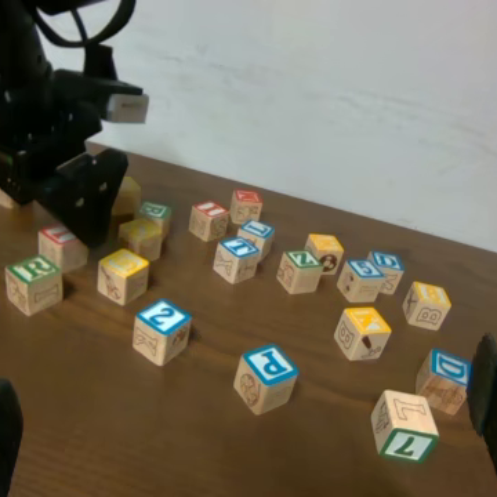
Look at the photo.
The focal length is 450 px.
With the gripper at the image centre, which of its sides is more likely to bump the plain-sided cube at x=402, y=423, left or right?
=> Right.
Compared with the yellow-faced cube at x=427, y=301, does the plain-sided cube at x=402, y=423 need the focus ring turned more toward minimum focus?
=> Yes.
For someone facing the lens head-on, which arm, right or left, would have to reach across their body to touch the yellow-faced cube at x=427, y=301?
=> Right.
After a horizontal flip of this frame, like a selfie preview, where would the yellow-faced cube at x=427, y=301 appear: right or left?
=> Left.
